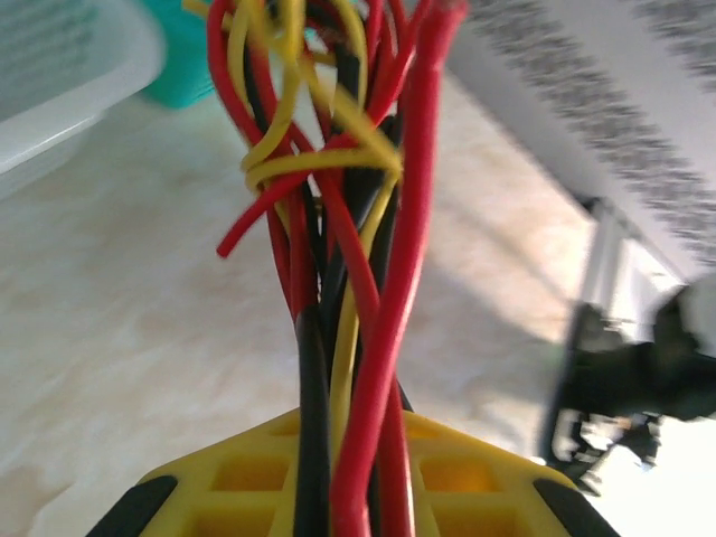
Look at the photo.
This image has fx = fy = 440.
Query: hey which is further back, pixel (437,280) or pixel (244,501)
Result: Pixel (437,280).
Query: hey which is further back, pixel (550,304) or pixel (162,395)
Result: Pixel (550,304).
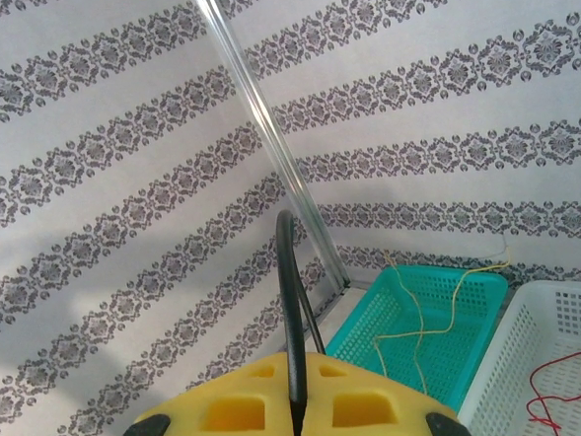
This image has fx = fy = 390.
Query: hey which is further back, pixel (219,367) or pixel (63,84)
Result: Pixel (219,367).
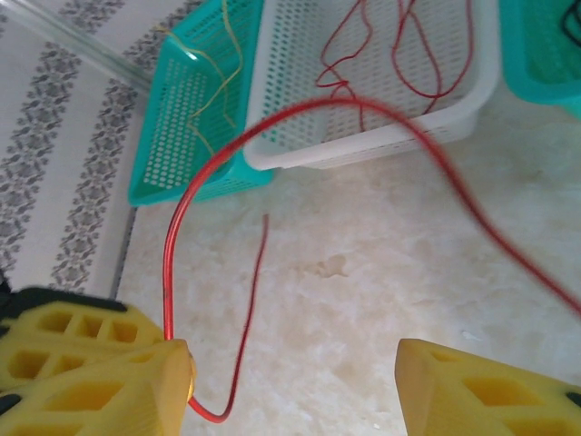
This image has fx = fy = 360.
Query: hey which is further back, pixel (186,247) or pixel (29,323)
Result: Pixel (186,247).
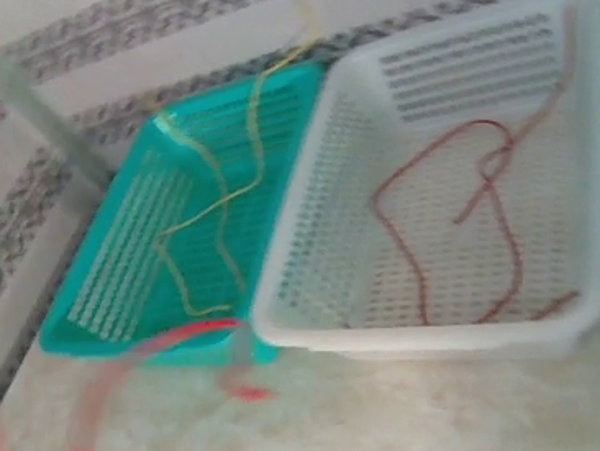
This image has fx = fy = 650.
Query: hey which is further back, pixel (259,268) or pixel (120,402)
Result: Pixel (120,402).
